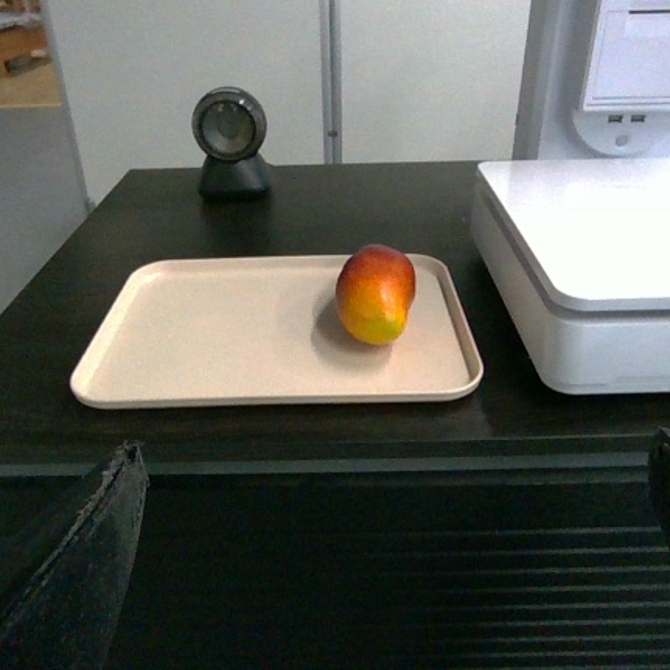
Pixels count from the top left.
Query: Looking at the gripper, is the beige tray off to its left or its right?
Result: Left.
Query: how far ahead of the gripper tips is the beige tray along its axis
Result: 369 mm.
